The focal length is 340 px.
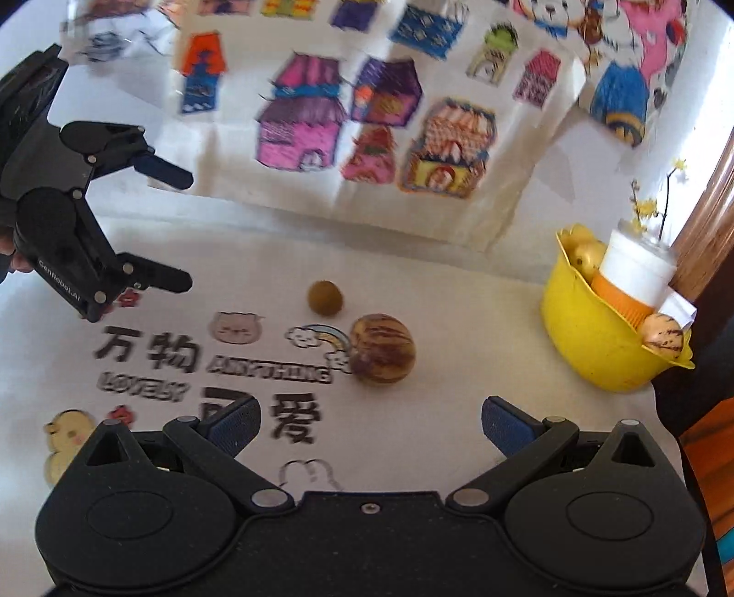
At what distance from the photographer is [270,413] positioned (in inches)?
8.14

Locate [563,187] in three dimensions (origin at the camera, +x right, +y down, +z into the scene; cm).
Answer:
(21.8, -14.6, 32.5)

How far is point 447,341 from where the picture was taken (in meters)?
0.298

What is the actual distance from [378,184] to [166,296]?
0.690 ft

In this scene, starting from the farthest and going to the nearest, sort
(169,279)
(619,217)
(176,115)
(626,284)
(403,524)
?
(619,217), (626,284), (176,115), (169,279), (403,524)

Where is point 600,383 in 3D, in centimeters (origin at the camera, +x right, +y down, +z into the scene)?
(23.5, 6.8, 28.9)

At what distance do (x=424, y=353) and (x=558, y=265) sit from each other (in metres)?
0.175

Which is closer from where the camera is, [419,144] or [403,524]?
[403,524]

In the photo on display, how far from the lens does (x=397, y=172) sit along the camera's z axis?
0.295m

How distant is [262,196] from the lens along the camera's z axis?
293 mm

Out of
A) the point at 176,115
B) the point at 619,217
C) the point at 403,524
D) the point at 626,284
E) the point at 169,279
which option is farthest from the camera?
the point at 619,217

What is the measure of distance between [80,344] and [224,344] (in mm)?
118

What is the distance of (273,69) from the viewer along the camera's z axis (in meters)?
0.218

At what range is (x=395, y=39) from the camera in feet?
0.681

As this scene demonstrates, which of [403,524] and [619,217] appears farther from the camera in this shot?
[619,217]

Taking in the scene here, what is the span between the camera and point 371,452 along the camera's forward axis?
20.8cm

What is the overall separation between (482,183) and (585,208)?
152mm

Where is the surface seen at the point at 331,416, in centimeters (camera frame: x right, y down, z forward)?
(-2.6, 6.6, 21.8)

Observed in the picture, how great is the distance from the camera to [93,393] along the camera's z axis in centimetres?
16.7

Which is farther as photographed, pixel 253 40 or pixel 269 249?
pixel 269 249

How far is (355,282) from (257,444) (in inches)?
7.02

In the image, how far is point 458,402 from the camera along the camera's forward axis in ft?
0.833

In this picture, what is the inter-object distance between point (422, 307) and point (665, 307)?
0.262 m
